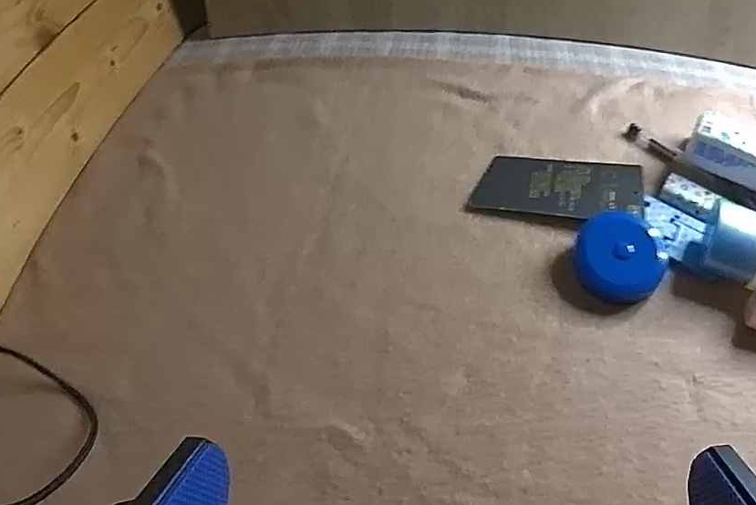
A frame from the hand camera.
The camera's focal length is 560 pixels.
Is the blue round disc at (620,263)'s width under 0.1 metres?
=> Yep.
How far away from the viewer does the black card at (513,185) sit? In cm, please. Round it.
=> Looks like 32 centimetres.
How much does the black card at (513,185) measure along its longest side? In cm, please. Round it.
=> That's around 10 centimetres.
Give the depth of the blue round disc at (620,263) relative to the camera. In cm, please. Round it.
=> Around 28 centimetres.
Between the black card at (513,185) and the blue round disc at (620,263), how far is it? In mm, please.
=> I get 83 millimetres.
